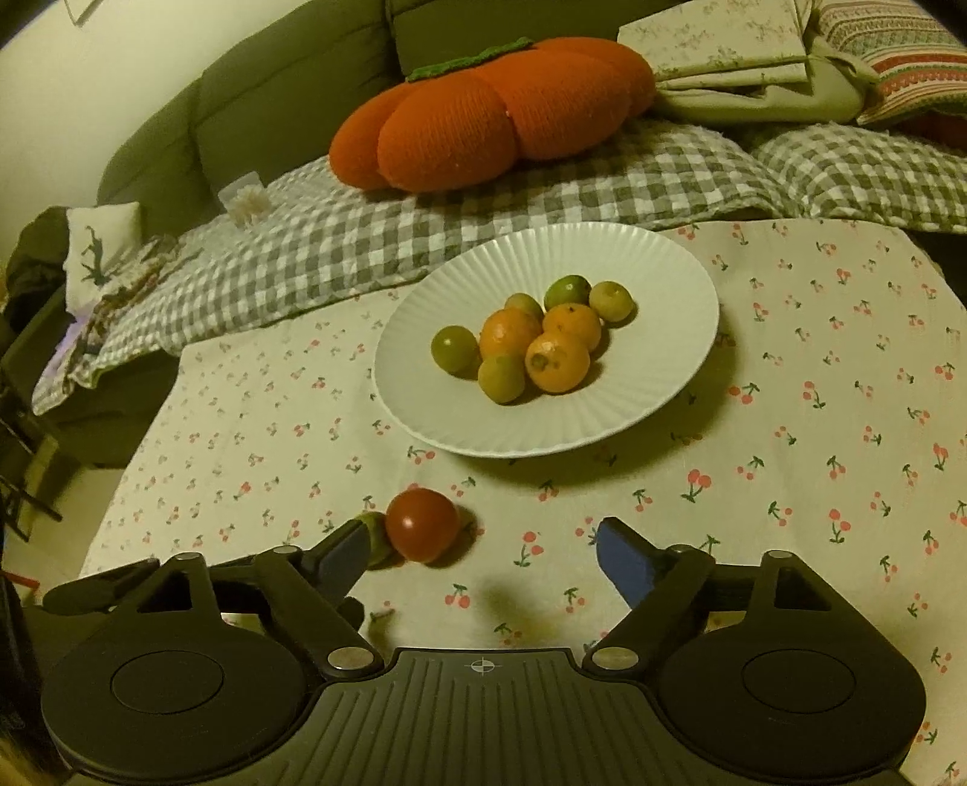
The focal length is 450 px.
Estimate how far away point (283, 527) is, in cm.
26.4
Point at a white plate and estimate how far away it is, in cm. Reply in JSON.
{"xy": [650, 358], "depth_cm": 22.8}
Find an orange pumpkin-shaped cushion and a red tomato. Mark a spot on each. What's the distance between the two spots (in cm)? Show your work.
Orange pumpkin-shaped cushion: at (552, 99), depth: about 29.9 cm
Red tomato: at (421, 517), depth: about 20.8 cm
Offset in the image plane: about 31.8 cm
Depth offset = 29.9 - 20.8 = 9.1 cm
Total distance = sqrt(offset in the image plane^2 + depth offset^2) = sqrt(31.8^2 + 9.1^2) = 33.1 cm
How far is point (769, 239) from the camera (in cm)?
27.5
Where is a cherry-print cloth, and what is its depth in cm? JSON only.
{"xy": [817, 435], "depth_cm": 18.8}
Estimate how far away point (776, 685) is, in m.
0.044
